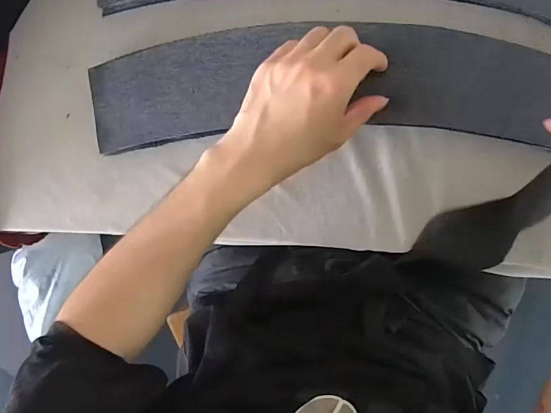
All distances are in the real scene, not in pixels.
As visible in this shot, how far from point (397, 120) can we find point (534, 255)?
0.191 metres

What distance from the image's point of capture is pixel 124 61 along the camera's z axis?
1.178 ft

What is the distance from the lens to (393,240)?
1.226 feet

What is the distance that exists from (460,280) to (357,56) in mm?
247

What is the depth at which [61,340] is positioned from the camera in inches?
10.97

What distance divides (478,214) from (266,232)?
0.650 ft

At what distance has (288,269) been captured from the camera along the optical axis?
1.417ft

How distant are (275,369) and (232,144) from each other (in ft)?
0.604

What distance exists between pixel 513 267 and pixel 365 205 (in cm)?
16.1

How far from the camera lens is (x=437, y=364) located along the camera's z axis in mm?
345

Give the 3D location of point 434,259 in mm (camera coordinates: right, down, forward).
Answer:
(152, 47, 382)

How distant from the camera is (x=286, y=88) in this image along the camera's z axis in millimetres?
285

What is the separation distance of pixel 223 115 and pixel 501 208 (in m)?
0.261

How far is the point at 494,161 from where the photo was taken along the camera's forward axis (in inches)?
13.56

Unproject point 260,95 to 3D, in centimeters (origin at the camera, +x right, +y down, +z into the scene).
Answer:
(-1.1, -8.1, 29.9)

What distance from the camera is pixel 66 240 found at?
1034mm

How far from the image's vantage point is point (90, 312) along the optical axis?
28.9 cm

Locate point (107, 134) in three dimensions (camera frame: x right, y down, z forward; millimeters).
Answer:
(-158, -72, 373)
